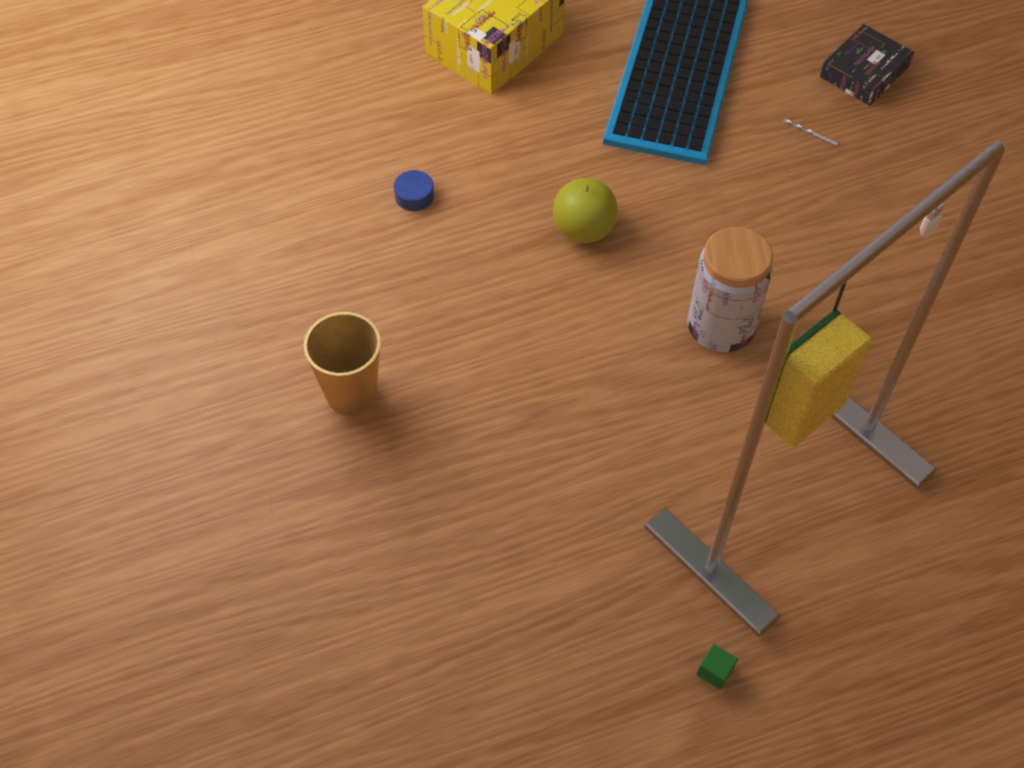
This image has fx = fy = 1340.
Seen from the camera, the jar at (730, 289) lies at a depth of 4.6 feet.
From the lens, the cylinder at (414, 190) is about 5.2 feet away.
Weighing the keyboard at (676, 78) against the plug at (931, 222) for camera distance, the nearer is the plug.
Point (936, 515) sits 4.6 feet from the camera.
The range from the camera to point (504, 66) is 5.5 feet.
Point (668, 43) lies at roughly 5.7 feet from the camera.
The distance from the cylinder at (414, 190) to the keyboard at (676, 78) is 1.2 feet.
